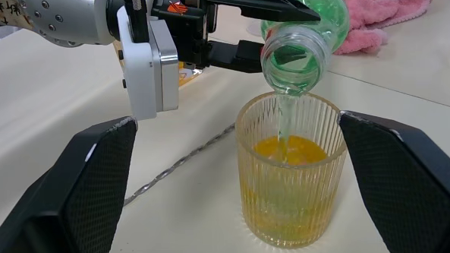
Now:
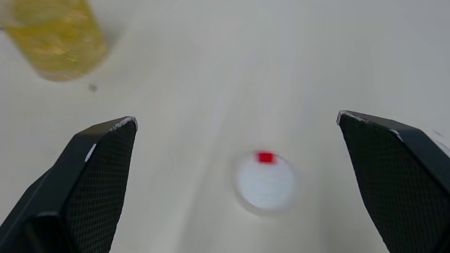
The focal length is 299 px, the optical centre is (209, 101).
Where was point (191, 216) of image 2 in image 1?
out of view
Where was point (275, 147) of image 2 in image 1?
out of view
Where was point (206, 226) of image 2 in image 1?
out of view
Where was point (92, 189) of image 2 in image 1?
on the gripper
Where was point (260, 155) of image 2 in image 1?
out of view
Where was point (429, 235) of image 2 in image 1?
on the gripper
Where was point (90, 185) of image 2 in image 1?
on the gripper
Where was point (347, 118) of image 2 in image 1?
on the gripper
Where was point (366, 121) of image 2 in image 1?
on the gripper
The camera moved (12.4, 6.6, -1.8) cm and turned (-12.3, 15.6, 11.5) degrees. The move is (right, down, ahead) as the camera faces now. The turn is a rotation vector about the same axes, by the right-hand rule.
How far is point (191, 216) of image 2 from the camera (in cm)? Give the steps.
Match in image 1: out of view, so can't triangulate
Depth ≈ 18.2 cm
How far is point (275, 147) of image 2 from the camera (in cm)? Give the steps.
Match in image 1: out of view, so can't triangulate
Depth ≈ 20.3 cm
